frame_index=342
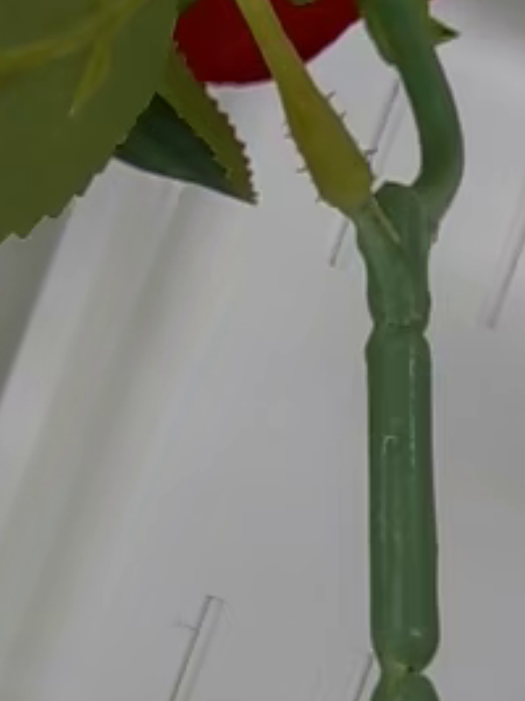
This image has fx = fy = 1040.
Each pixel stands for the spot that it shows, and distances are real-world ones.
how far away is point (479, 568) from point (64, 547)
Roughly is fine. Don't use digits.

one hundred twenty-two millimetres

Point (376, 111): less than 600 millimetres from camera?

yes

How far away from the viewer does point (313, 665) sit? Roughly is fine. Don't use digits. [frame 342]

two hundred ninety-three millimetres

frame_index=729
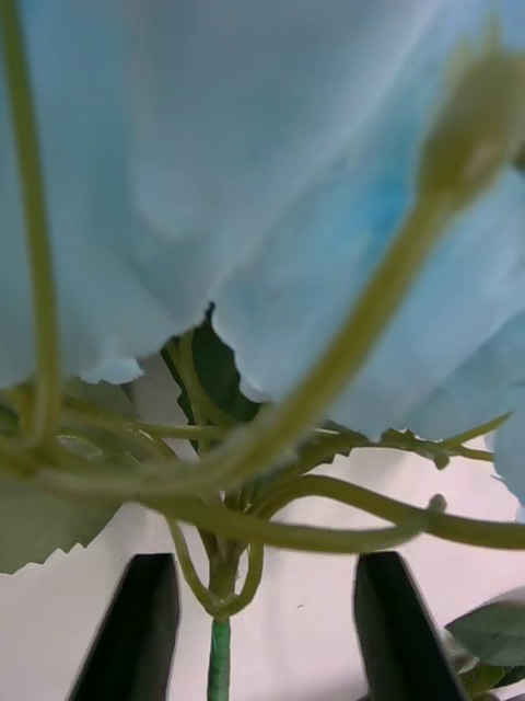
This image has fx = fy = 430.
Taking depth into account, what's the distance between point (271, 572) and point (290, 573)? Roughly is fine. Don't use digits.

seven millimetres

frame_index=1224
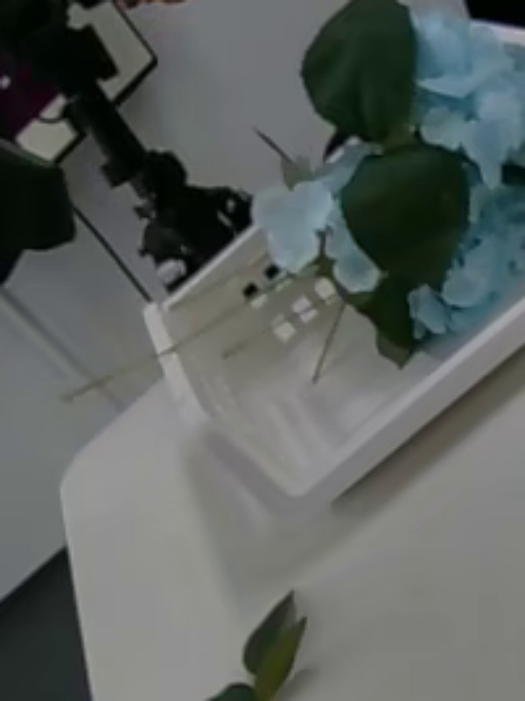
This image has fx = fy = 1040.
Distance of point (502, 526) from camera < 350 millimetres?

no

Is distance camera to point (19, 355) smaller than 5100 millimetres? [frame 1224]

yes

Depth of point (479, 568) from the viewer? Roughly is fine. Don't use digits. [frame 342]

two hundred ninety-eight millimetres

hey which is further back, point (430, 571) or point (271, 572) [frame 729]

point (430, 571)

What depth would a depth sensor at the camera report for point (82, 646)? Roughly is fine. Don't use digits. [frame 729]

one hundred twenty millimetres

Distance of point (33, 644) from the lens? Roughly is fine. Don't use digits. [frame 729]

one hundred thirteen millimetres

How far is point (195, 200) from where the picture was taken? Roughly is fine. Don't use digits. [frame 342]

three hundred eighteen millimetres

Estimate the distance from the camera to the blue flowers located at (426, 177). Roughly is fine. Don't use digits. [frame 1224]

seven hundred nine millimetres

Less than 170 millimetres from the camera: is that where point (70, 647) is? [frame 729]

yes

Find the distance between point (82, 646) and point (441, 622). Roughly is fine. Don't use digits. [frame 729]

one hundred forty-nine millimetres

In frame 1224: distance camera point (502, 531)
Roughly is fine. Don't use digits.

five hundred ninety-six millimetres

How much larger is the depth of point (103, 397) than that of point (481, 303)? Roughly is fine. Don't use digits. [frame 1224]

one thousand eight hundred ninety-four millimetres

